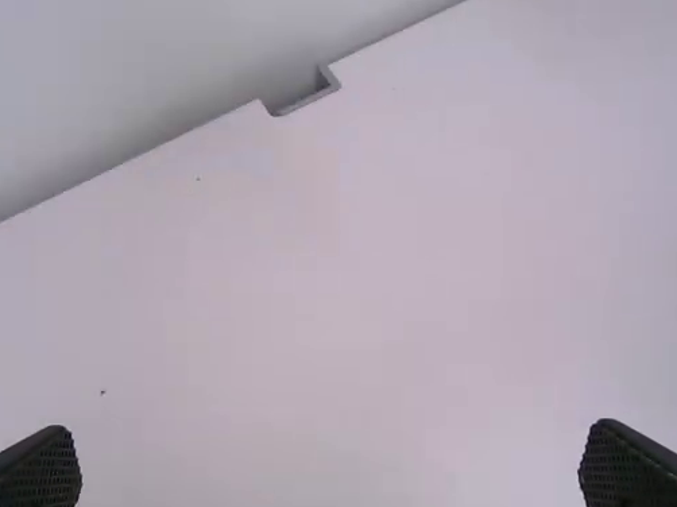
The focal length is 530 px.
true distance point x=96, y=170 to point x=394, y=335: 303 mm
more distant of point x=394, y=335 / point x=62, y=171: point x=62, y=171
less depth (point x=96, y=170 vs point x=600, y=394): point x=600, y=394
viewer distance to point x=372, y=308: 348 mm
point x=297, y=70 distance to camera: 483 mm
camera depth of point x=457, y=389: 317 mm
